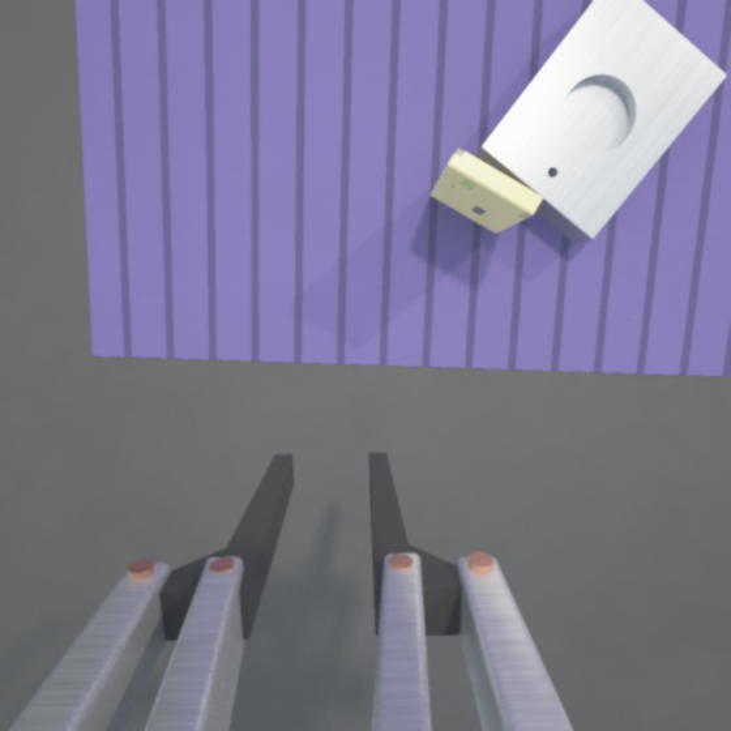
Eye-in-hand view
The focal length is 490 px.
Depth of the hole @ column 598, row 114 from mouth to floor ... 0.6 cm
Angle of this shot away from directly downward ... 8 degrees
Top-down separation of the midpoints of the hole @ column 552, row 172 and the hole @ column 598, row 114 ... 3.0 cm
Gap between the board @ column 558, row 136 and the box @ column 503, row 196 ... 1.3 cm
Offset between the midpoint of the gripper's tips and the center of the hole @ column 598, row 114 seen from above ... 17.1 cm
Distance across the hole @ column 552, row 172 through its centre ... 0.5 cm
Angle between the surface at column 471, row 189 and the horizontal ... 90 degrees
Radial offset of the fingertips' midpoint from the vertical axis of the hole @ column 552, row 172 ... 14.1 cm
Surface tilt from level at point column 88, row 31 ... 0 degrees
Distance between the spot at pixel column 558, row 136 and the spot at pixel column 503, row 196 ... 5.8 cm
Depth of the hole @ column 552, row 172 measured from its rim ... 0.5 cm
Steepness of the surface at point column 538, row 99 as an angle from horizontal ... 0 degrees
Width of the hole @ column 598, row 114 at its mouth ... 3.2 cm
